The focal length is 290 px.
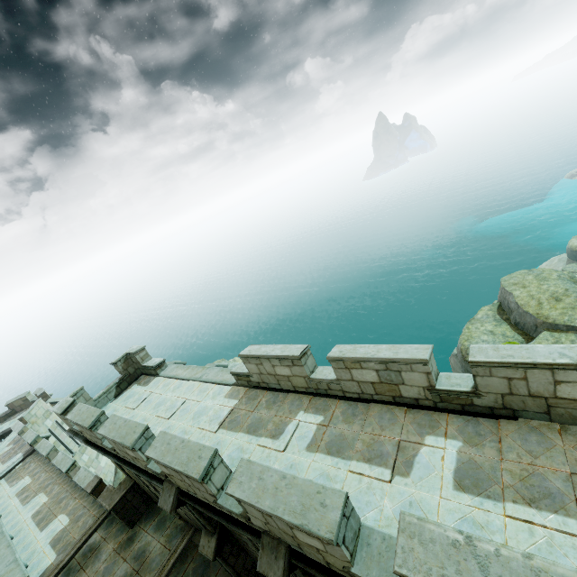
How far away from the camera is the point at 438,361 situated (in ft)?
179

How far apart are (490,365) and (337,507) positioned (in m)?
3.57

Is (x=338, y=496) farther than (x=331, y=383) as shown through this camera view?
No

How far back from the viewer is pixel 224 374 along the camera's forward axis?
11.1 metres

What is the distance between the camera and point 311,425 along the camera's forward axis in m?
7.39

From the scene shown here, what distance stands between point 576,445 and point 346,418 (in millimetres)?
4123

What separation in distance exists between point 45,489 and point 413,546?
925 inches

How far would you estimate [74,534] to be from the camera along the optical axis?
539 inches

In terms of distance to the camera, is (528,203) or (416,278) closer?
(416,278)

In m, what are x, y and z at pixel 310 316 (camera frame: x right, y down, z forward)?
(5.31, 6.82, 69.31)

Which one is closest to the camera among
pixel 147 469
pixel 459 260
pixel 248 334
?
pixel 147 469

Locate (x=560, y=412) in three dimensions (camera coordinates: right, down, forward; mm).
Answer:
(4740, 2162, 5031)

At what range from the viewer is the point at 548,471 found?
4.61 metres

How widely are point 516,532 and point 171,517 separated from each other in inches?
507

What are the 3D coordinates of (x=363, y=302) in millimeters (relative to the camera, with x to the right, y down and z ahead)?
(16684, 3097, 63938)

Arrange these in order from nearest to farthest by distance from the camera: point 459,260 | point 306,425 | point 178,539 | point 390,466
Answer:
point 390,466, point 306,425, point 178,539, point 459,260

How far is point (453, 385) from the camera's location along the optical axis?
604 centimetres

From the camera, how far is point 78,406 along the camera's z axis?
35.4 feet

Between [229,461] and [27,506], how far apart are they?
18686 mm

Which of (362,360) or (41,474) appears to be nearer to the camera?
(362,360)

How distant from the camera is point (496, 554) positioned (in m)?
3.09

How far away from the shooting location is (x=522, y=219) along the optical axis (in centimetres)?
6175

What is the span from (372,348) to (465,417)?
2.26 meters
